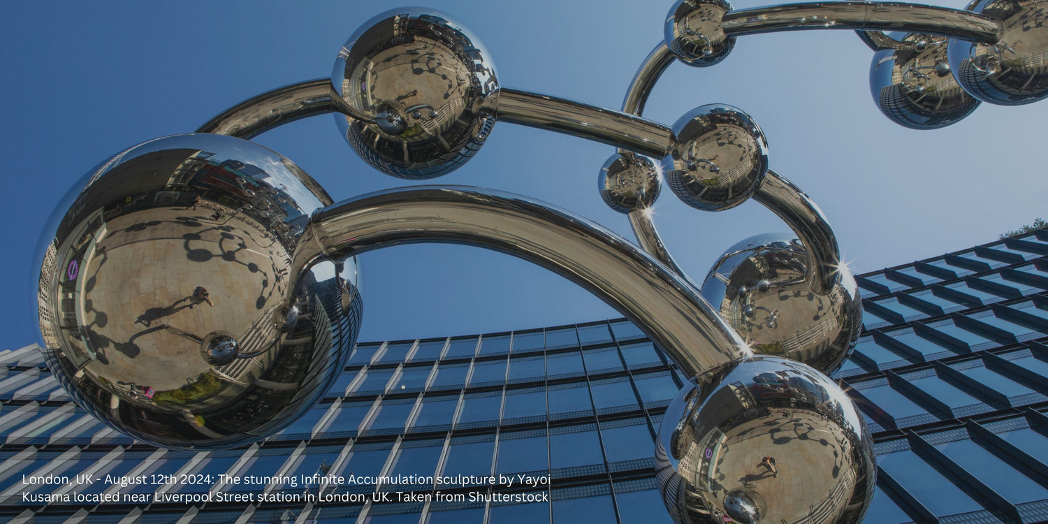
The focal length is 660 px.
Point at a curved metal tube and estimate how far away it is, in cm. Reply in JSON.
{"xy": [536, 246], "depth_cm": 405.0}
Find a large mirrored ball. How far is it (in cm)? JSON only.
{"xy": [194, 295], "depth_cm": 433.7}
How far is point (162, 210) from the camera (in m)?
4.423
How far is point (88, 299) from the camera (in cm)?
436.2
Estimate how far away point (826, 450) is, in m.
3.947
